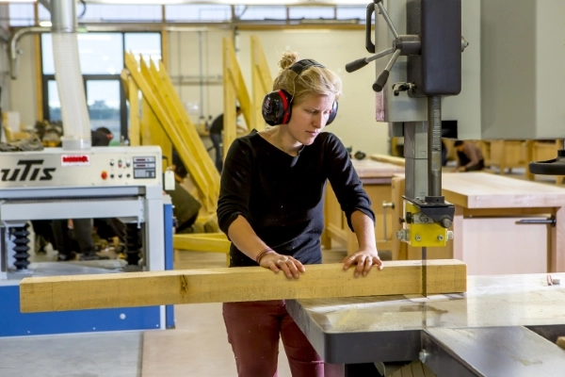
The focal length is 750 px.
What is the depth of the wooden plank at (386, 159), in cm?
691.0
